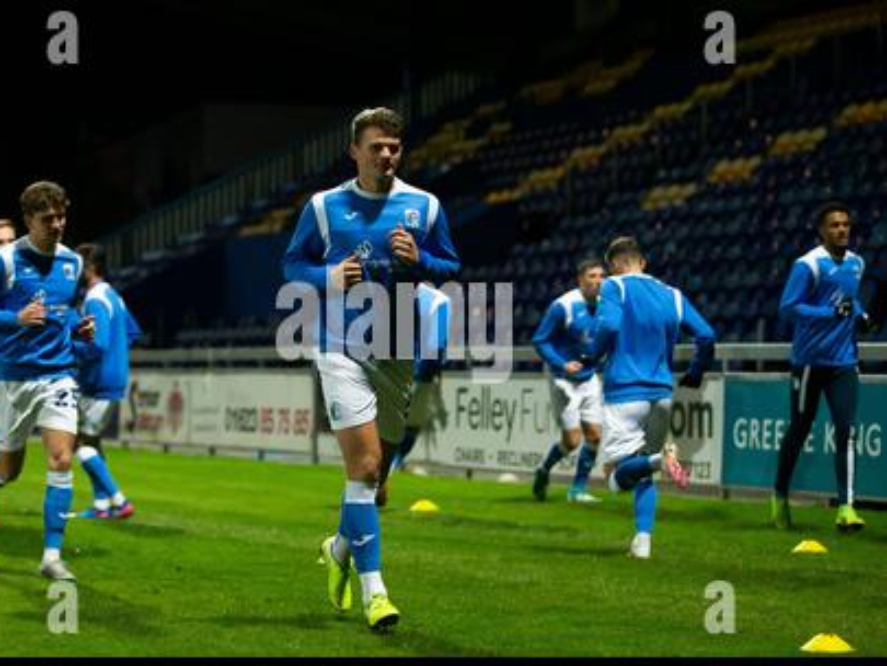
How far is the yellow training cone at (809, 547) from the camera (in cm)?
1324.6
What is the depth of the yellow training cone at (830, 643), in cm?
833.6
